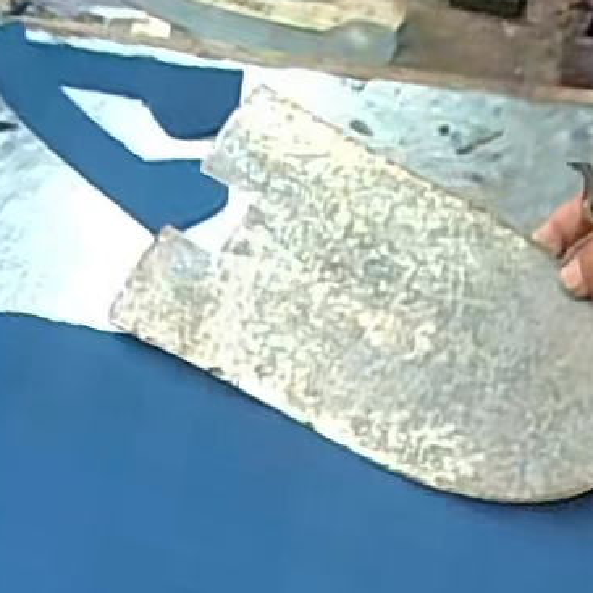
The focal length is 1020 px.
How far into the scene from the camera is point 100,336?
54.7 centimetres

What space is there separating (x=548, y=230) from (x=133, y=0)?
393 millimetres

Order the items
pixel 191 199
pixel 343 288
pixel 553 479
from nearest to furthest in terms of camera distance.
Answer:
1. pixel 553 479
2. pixel 343 288
3. pixel 191 199

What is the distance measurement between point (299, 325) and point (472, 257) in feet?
0.311

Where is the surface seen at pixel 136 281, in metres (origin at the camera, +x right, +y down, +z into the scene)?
(-0.085, -0.008, 0.549)

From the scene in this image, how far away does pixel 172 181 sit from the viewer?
24.93 inches

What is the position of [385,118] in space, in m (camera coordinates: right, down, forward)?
(0.057, -0.113, 0.657)

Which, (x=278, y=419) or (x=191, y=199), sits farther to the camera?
(x=191, y=199)

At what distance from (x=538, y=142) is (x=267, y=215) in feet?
0.631

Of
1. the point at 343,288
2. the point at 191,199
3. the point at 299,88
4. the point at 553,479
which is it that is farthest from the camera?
the point at 299,88

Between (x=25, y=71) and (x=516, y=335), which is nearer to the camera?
(x=516, y=335)

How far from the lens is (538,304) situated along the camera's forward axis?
1.669 ft

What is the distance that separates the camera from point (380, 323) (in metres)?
0.520

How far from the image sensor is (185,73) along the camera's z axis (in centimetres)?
69.3

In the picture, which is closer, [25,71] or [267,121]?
[267,121]

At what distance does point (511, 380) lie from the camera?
502mm

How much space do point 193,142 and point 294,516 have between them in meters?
0.260

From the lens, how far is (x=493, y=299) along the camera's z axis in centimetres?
51.4

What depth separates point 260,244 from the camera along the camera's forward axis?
1.785ft

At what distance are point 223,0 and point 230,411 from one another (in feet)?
1.225

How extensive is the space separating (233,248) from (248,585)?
17.5 cm

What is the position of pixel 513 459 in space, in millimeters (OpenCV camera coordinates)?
(104, 79, 489)

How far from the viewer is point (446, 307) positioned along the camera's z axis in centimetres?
51.6
